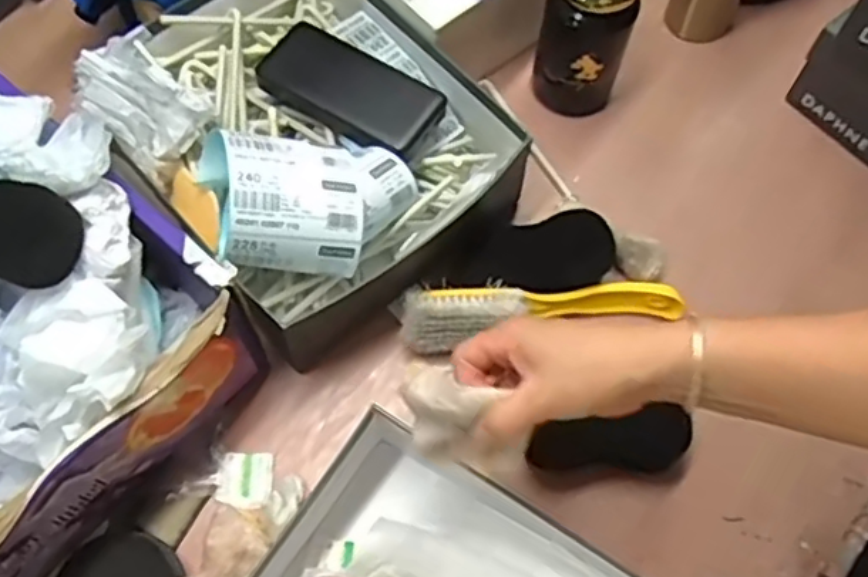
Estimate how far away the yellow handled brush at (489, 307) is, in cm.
65.4
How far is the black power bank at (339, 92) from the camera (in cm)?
68.4
